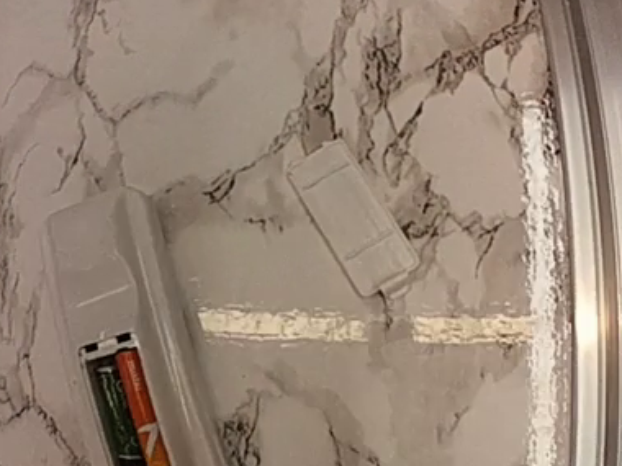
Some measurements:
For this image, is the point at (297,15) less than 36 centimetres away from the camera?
yep

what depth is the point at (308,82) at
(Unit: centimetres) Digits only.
21.0

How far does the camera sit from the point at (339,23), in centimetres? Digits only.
21.4

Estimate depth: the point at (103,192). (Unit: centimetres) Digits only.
21.4

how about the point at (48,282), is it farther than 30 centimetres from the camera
nope

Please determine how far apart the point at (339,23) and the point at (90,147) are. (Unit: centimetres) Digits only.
11.6

